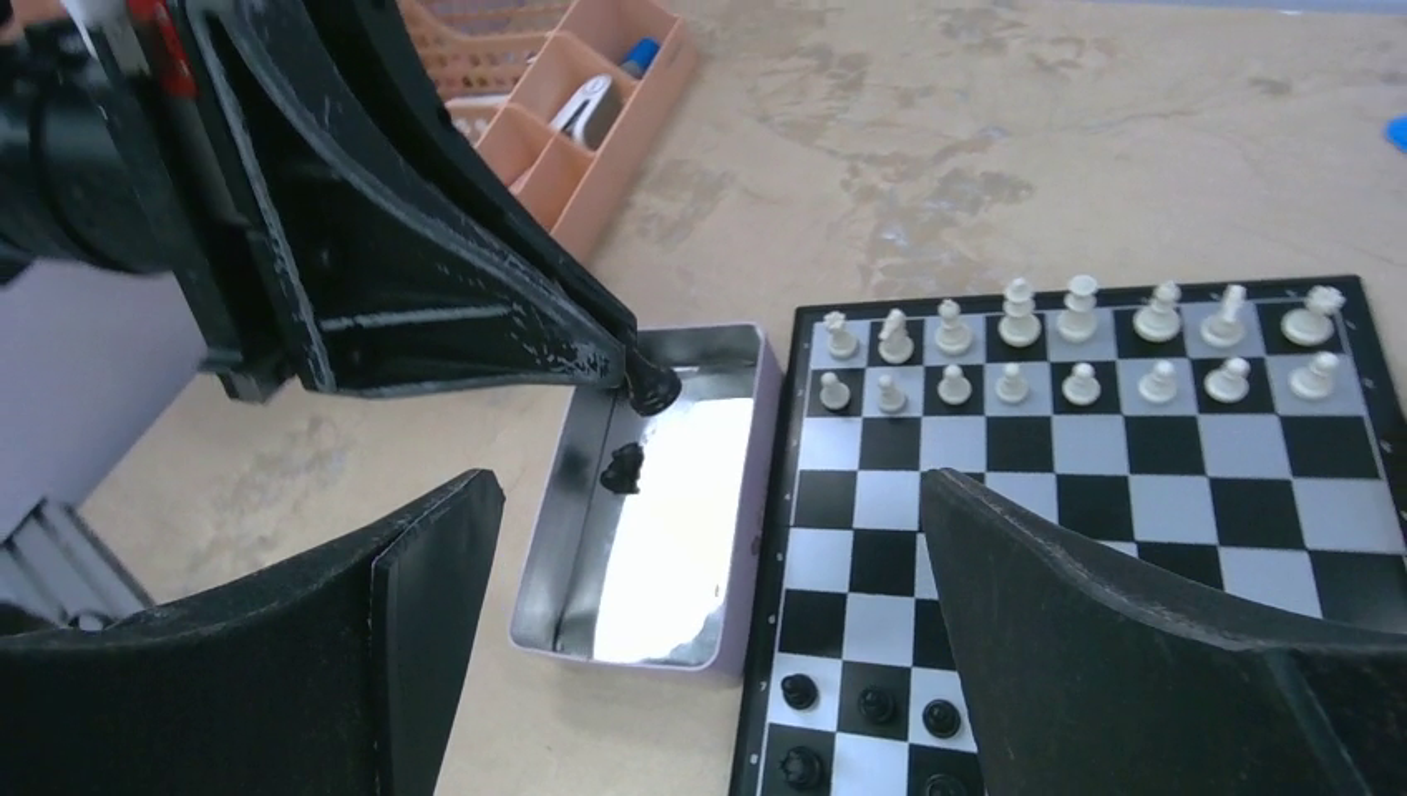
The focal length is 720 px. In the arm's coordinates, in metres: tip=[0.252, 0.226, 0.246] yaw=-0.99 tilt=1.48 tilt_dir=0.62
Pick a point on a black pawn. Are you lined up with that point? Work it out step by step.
Black pawn: pixel (939, 712)
Spot straight below the gripper: (876, 690)
Gap right in the picture ≈ 0.027 m
Gap up in the picture ≈ -0.010 m
Picture right, in the arm's axes = (cos(yaw), sin(yaw)) = (cos(-0.99), sin(-0.99)) = (0.549, -0.836)
Picture up, in the arm's axes = (-sin(yaw), cos(yaw)) = (0.836, 0.549)
Move = gap right × picture right + gap up × picture up = 0.027 × (0.549, -0.836) + (-0.010) × (0.836, 0.549) = (0.006, -0.028) m
Target = tip + move = (0.252, 0.226) + (0.006, -0.028) = (0.258, 0.198) m
Distance to move = √(0.006² + (-0.028)²) = 0.029 m
Lined up (within 0.02 m)? 0.029 ≥ 0.02, so no
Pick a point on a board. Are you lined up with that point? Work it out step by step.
Board: pixel (1243, 493)
Spot straight below the gripper: (876, 690)
Gap right in the picture ≈ 0.170 m
Gap up in the picture ≈ 0.071 m
Picture right, in the arm's axes = (cos(yaw), sin(yaw)) = (cos(-0.99), sin(-0.99)) = (0.549, -0.836)
Picture up, in the arm's axes = (-sin(yaw), cos(yaw)) = (0.836, 0.549)
Move = gap right × picture right + gap up × picture up = 0.170 × (0.549, -0.836) + 0.071 × (0.836, 0.549) = (0.153, -0.103) m
Target = tip + move = (0.252, 0.226) + (0.153, -0.103) = (0.405, 0.123) m
Distance to move = √(0.153² + (-0.103)²) = 0.184 m
Lined up (within 0.02 m)? 0.184 ≥ 0.02, so no
